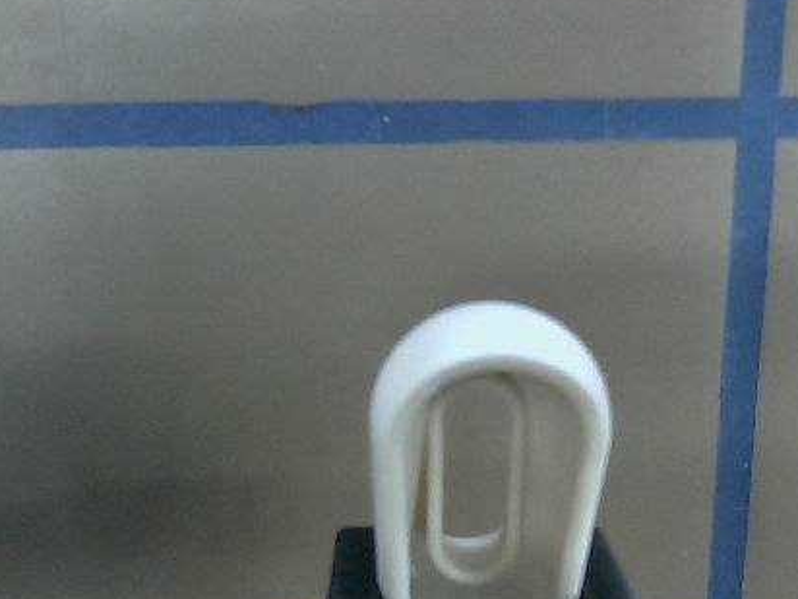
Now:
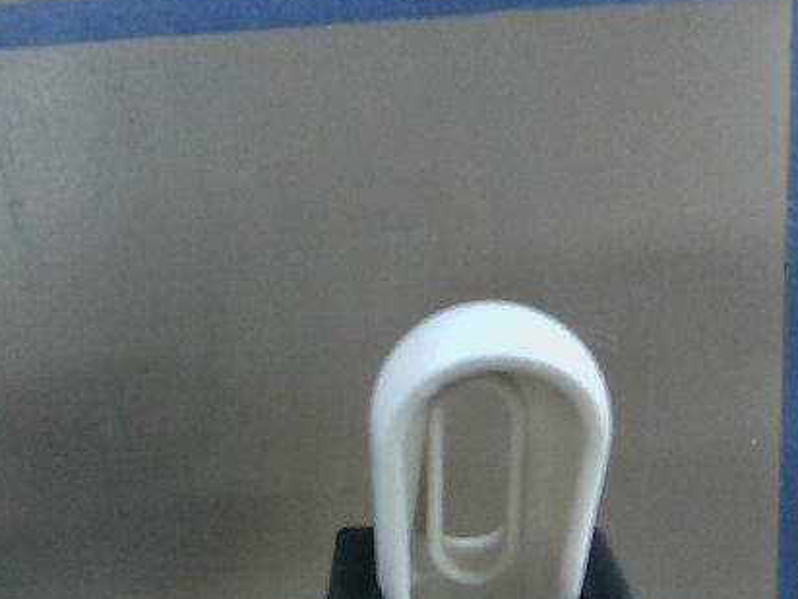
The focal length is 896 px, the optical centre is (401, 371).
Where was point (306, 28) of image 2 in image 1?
[274, 147]
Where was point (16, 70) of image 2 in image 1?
out of view
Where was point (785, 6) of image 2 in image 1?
[730, 149]
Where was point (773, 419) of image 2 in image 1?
[701, 534]
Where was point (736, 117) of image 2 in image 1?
[679, 252]
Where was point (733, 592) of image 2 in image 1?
out of view
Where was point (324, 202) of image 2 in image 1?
[283, 311]
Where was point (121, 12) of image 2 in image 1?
[95, 122]
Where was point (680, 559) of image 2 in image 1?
out of view
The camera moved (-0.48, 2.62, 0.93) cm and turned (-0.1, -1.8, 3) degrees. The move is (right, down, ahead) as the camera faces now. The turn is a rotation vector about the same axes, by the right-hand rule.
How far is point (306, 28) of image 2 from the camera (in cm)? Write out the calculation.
Match in image 1: (274, 147)
Lens distortion: small
With the camera's turn undone = (274, 147) rotated by (0.1, 1.8, -3) degrees = (291, 152)
Parallax in y = 152 − 28 = 124 px
Pixels from centre = 152 − 371 = -219 px
Depth = (focal length × move down − pixels from centre × move ahead) ÷ parallax = (896 × 2.62 − (-219) × 0.93) ÷ 124 = (2347.52 − (-203.67)) ÷ 124 = 2551.19 ÷ 124 = 20.6 cm
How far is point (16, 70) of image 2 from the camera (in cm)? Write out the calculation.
Match in image 1: out of view, so can't triangulate
Depth ≈ 20.3 cm
